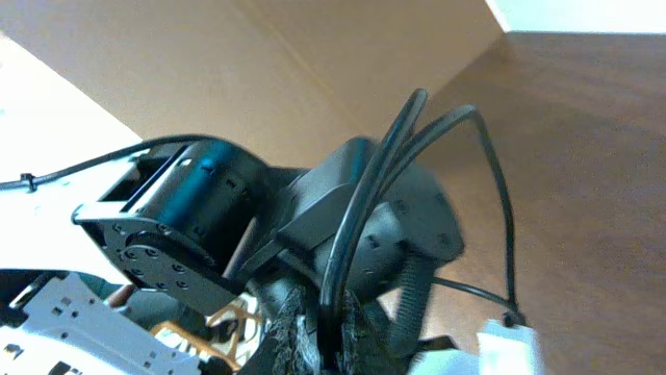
pixel column 347, row 185 depth (from camera): 123 mm.
dist pixel column 347, row 185 to pixel column 322, row 118: 734 mm.
pixel column 614, row 44 distance to camera: 517 mm.
closer: pixel column 122, row 191 or pixel column 447, row 329: Pixel column 122, row 191.
range to pixel column 413, row 279: 135 mm.
pixel column 322, row 118 z-depth: 837 mm.
pixel column 191, row 250 camera depth: 149 mm.
